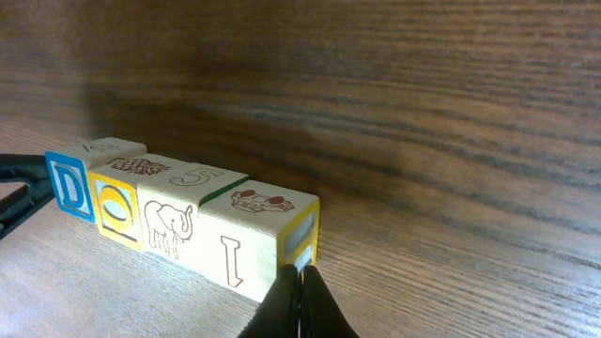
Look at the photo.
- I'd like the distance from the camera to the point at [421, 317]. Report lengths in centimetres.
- 10.8 centimetres
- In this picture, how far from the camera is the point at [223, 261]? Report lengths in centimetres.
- 10.1 centimetres
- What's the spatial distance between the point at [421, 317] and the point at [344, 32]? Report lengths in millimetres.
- 100 millimetres
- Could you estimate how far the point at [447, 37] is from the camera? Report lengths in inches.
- 3.2 inches
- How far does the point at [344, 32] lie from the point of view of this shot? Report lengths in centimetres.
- 9.3 centimetres
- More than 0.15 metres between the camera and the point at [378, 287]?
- no
